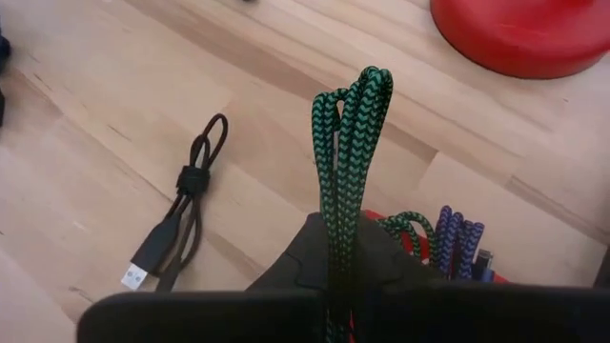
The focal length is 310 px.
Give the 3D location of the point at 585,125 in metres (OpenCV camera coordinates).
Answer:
(0.203, -0.035, 0.220)

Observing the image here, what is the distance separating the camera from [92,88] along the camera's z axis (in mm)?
252

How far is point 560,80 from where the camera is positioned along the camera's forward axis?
9.21 inches

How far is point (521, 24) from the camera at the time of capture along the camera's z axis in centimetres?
22.4

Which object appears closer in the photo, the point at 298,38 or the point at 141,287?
the point at 141,287

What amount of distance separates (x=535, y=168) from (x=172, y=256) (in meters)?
0.250

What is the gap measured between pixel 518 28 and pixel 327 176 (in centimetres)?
22.3

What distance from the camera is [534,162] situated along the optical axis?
0.696 feet

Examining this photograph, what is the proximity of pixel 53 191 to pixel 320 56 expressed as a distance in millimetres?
225

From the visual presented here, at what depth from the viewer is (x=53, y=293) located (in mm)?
197

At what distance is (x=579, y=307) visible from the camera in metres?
0.035

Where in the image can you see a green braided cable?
[348,163]

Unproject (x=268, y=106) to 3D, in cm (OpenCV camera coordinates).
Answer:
(-2.6, -5.2, 23.8)

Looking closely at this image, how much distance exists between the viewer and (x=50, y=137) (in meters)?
0.237

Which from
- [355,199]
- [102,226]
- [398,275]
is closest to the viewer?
[398,275]

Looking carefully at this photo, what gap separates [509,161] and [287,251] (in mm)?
204

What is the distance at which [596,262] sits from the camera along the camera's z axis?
18.8 cm

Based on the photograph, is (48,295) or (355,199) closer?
(355,199)
